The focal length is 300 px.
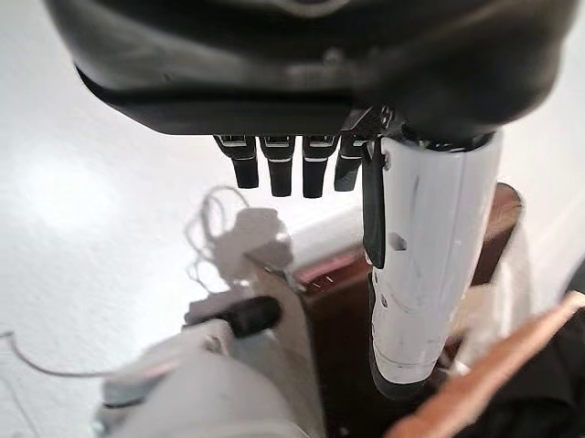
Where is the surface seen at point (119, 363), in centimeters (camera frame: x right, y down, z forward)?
(-29.1, 24.0, 47.5)

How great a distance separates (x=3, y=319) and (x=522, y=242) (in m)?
1.053

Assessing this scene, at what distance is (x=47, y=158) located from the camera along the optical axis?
51.8cm

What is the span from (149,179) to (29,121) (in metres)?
0.228

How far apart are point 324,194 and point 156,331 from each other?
0.395 m

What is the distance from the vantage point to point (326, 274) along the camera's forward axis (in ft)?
0.779

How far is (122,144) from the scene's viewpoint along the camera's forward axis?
55.3 centimetres

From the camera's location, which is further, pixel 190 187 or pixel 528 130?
pixel 528 130

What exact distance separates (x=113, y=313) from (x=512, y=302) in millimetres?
825

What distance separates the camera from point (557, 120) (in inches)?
34.04

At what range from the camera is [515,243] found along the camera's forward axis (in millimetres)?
722

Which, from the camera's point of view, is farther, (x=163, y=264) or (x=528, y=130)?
(x=528, y=130)

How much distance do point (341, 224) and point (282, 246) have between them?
133 mm

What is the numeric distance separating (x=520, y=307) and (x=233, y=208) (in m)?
0.692

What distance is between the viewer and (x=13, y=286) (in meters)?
0.467

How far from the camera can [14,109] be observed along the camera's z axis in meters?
0.523

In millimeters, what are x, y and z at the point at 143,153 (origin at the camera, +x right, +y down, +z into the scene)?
(-294, -115, 557)

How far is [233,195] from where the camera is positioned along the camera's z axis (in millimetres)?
576

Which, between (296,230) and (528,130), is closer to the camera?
(296,230)

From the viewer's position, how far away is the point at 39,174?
50.9cm

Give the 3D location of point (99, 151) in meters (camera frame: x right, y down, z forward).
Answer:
(-0.368, -0.117, 0.540)
